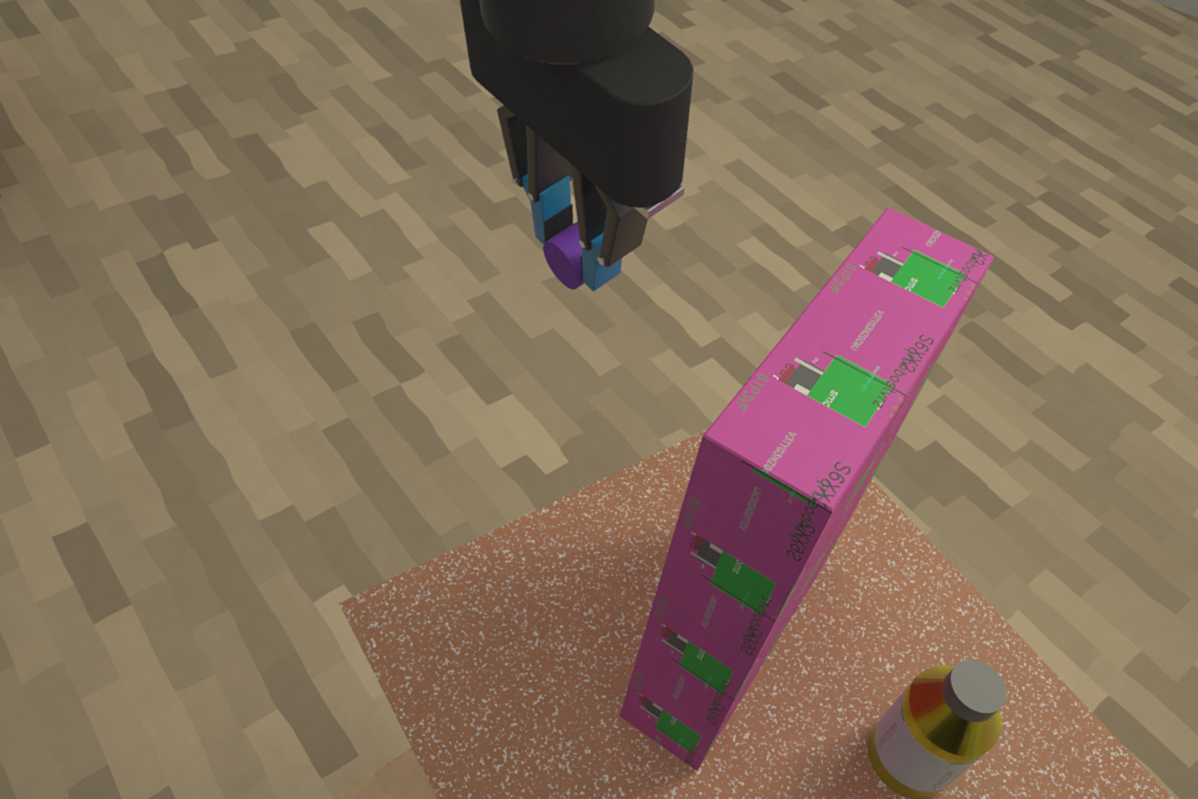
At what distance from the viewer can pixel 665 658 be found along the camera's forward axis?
50.3 centimetres

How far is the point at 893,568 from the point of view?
0.678 m

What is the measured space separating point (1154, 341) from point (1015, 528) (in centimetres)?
60.3

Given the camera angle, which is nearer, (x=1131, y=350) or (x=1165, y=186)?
(x=1131, y=350)

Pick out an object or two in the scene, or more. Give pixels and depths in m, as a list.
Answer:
- bottle (938,728): 0.518 m

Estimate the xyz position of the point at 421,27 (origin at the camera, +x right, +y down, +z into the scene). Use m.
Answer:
(-0.429, -0.901, 2.291)

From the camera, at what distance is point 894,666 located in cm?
62.9

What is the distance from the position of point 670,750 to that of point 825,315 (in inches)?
11.84

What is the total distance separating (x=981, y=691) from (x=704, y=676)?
15.1 cm

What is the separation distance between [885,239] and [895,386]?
96 millimetres

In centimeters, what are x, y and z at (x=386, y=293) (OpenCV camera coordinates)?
(-38.4, -19.1, 170.4)

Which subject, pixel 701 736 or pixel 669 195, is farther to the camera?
pixel 701 736

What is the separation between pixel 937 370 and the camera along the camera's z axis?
1.716 metres

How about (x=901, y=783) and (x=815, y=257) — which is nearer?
(x=901, y=783)

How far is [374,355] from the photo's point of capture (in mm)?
1608

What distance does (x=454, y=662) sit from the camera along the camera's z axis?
60.1 centimetres

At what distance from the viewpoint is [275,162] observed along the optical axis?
191.1 cm

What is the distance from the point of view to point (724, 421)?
0.374 m
